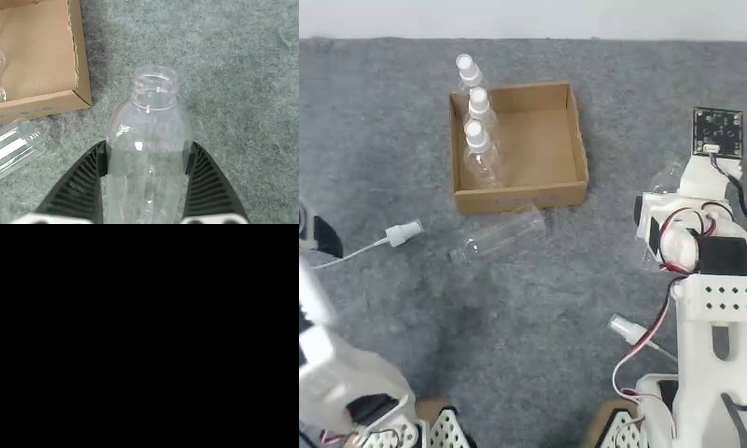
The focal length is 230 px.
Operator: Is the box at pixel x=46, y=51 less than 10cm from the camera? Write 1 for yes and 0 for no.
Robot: 0
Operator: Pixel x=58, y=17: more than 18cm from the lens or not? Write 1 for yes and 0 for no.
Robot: 1
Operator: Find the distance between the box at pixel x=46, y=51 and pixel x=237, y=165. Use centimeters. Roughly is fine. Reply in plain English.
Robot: My estimate is 24cm.
